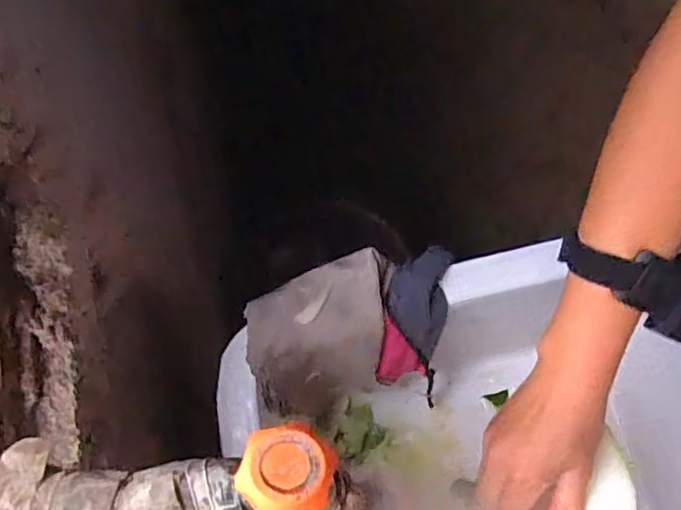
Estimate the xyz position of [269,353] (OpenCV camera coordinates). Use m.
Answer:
(-0.063, 0.092, 0.546)

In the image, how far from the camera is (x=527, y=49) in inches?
62.12

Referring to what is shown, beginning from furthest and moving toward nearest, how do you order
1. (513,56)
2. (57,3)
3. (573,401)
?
(513,56) → (57,3) → (573,401)

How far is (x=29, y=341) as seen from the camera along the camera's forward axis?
1.391ft

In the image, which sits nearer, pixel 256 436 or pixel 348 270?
pixel 256 436

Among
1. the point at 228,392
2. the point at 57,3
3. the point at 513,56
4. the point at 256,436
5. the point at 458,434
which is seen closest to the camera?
the point at 256,436

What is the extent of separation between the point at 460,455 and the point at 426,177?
38.88 inches

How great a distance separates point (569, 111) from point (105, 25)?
109.7 cm

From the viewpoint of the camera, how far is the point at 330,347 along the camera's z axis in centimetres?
56.9

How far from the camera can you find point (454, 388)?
0.699m

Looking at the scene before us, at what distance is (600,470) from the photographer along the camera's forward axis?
0.421 metres

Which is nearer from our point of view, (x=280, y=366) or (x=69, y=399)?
(x=69, y=399)

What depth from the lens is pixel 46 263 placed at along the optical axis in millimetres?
440

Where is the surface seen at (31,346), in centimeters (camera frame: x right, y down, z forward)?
(-21.2, 6.6, 42.3)

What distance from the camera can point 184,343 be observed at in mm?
764

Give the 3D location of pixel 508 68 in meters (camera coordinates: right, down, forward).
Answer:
(0.418, -0.446, 1.578)

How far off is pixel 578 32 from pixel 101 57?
1137mm

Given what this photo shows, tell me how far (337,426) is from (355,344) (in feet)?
0.535

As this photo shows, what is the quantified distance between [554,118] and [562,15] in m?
0.239

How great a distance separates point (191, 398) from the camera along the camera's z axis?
29.82 inches

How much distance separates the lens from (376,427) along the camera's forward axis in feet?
2.247

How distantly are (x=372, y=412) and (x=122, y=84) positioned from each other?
1132 mm

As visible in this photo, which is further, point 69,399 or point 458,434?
point 458,434
